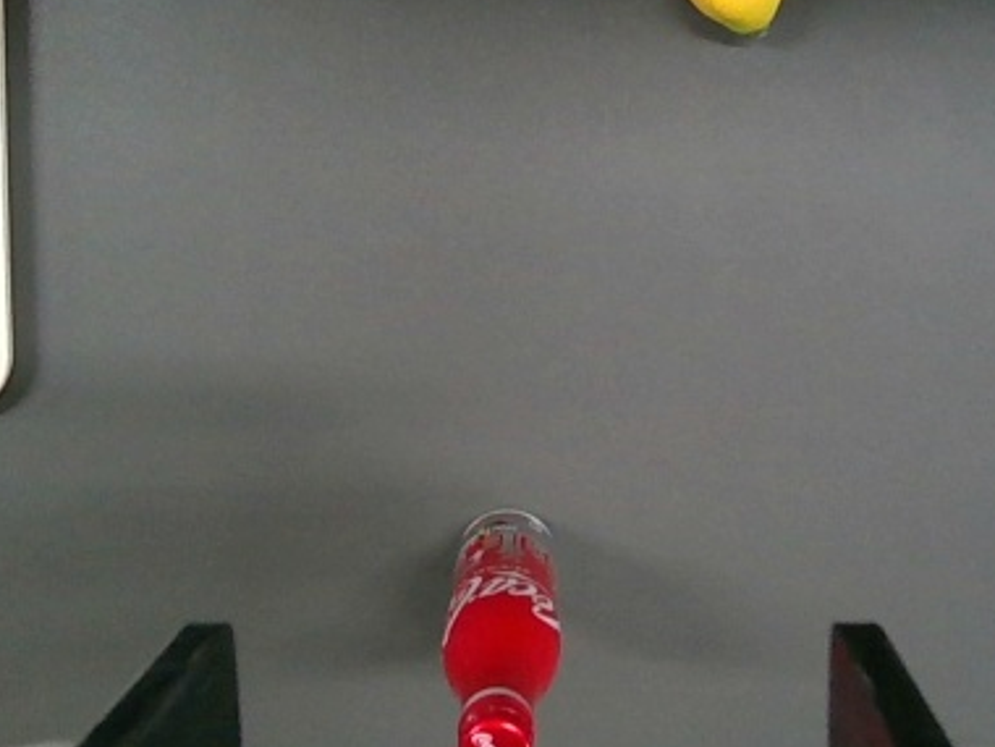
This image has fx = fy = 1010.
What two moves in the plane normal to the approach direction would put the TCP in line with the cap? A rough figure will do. Left: 2 cm and down: 13 cm.
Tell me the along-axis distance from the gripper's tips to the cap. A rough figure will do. 20 cm.
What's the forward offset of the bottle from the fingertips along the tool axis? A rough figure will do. 24 cm.
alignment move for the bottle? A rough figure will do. Left: 3 cm and down: 12 cm.
